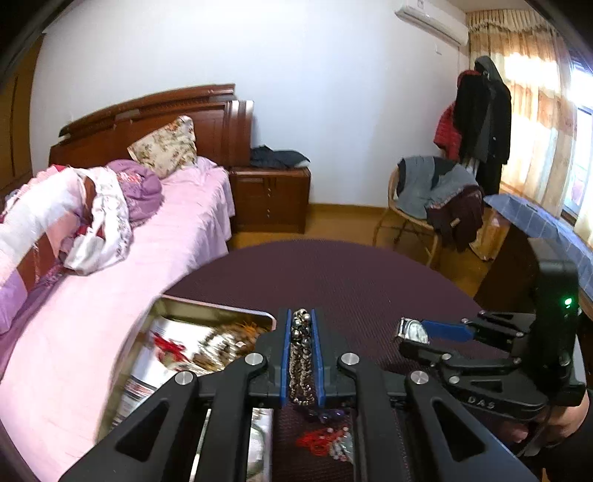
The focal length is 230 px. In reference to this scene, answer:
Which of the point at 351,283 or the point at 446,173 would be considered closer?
the point at 351,283

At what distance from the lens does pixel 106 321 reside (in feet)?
1.25

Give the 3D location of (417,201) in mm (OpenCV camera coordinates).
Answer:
(768, -352, 1300)

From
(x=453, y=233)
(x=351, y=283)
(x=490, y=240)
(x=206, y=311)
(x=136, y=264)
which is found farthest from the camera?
(x=490, y=240)

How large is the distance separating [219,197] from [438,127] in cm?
176.4

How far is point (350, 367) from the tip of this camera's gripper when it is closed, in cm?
6.1

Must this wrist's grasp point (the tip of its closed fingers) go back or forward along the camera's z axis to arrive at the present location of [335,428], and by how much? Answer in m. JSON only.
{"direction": "forward", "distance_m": 0.051}

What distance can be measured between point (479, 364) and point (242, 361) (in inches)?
6.07

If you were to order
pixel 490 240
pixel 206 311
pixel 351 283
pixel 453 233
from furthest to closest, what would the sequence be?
pixel 490 240 → pixel 453 233 → pixel 351 283 → pixel 206 311

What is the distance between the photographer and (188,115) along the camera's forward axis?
1217mm

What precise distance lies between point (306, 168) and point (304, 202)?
0.24m

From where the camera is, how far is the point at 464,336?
0.534 feet

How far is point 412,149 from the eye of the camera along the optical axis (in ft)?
5.97

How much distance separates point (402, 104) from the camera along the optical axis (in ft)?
5.10

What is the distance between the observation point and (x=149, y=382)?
0.18 meters

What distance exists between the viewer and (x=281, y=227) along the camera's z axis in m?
1.64

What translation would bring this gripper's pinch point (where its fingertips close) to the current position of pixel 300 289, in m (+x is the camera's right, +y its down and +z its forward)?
(0.003, 0.017, 0.217)

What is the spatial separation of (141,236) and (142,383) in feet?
2.25

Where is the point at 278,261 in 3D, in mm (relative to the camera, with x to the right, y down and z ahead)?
(-34, 10, 398)

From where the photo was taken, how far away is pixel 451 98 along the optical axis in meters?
1.47

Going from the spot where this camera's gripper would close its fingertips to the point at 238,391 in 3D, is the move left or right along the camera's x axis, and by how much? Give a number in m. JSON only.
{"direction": "left", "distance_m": 0.019}

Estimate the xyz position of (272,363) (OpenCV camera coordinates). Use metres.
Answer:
(-0.010, 0.040, 0.077)

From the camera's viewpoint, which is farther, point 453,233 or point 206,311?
point 453,233

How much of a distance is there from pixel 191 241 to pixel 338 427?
0.71m

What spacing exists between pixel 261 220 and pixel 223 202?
44.5cm

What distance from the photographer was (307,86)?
142.0 centimetres

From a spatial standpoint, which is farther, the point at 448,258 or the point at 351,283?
the point at 448,258
